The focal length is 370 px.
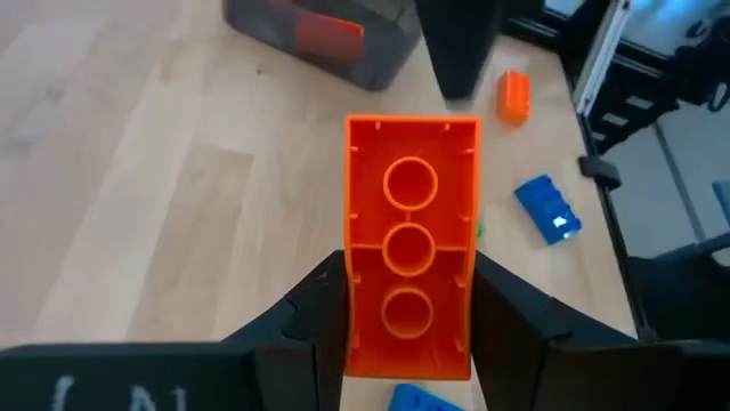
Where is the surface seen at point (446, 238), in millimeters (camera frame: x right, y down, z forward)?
(20, 7, 94)

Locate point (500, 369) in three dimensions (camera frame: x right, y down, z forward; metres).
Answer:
(0.027, 0.033, 0.075)

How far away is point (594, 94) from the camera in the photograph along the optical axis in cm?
47.7

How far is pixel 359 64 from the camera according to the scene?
34.6 centimetres

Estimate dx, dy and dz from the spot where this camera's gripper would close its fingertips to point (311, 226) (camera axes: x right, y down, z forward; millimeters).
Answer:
(-54, -6, 179)

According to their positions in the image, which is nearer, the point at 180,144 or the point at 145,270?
the point at 145,270

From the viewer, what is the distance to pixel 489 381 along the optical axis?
8.1cm

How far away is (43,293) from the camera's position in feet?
0.706

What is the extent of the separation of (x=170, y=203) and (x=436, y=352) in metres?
0.233

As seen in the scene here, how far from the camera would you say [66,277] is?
222 mm

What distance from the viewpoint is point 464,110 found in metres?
0.407

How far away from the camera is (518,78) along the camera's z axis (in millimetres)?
431

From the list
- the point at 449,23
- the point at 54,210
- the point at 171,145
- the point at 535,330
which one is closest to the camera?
the point at 535,330

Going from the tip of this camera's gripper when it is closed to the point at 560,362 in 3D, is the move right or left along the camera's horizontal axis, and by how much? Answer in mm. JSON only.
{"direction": "right", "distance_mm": 19}

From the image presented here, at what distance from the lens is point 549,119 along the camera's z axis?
0.451 metres

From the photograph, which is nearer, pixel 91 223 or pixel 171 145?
pixel 91 223

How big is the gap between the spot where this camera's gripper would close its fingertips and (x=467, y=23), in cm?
12.4

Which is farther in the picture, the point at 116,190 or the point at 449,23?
the point at 116,190

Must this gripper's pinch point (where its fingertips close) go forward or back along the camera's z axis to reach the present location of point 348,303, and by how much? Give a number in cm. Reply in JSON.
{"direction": "back", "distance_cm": 1.7}

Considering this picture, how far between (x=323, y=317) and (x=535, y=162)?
39.6 cm

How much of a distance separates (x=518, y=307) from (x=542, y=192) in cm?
32.4

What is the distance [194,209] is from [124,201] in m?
0.045

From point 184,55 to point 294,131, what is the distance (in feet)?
0.386

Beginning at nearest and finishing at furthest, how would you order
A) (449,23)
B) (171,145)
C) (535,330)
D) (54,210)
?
1. (535,330)
2. (449,23)
3. (54,210)
4. (171,145)

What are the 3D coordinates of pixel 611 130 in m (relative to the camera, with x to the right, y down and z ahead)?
(0.426, -0.138, 0.640)

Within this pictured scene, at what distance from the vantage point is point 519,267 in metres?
0.335

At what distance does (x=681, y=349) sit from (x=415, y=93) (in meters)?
0.383
